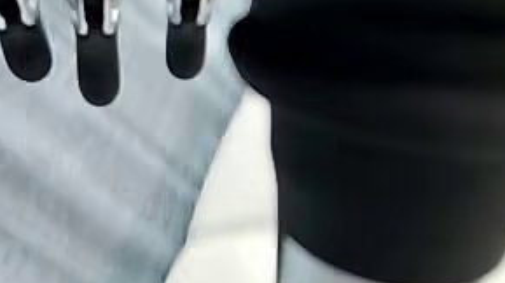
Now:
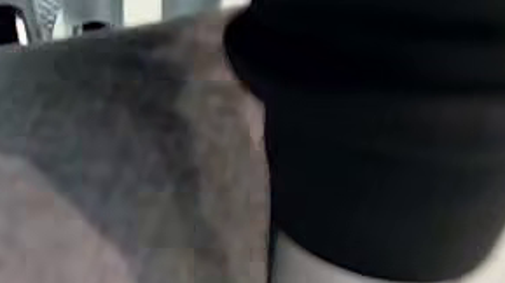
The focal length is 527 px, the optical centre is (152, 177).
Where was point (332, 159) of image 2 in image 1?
on the gripper
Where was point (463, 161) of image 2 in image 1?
on the gripper
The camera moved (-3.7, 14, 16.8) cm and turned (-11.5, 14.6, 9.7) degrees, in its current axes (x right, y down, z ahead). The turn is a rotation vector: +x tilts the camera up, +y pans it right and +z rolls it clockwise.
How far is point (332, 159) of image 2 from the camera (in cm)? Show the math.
Match in image 1: it moves with the camera, so can't triangulate
Depth by eye ≈ 6.2 cm
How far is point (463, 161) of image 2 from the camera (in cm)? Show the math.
Match in image 1: it moves with the camera, so can't triangulate
Depth by eye ≈ 5.6 cm
